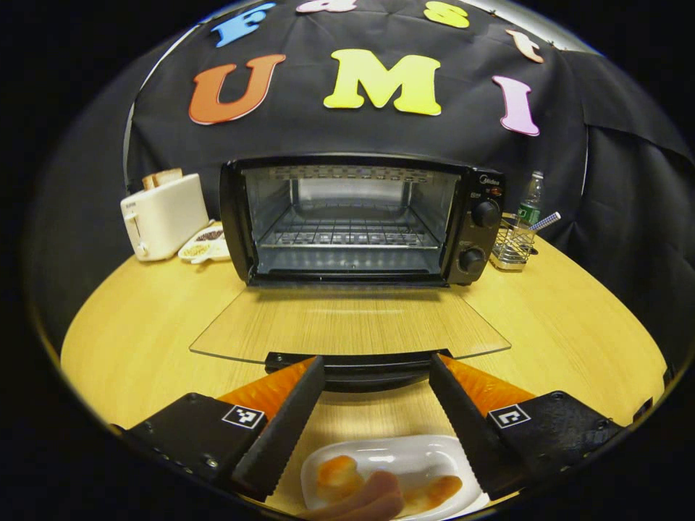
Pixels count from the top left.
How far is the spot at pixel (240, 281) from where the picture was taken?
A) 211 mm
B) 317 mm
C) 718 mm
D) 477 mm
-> B)
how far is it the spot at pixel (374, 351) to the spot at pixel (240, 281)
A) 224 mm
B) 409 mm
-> A)
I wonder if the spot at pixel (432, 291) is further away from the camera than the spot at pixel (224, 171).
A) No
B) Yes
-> B)
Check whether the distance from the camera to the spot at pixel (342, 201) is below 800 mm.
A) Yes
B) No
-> A)
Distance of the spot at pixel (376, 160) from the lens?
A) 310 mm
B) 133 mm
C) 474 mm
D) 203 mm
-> D)
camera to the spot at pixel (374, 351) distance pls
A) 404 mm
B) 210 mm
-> B)
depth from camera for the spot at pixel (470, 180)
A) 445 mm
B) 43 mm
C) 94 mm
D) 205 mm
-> D)
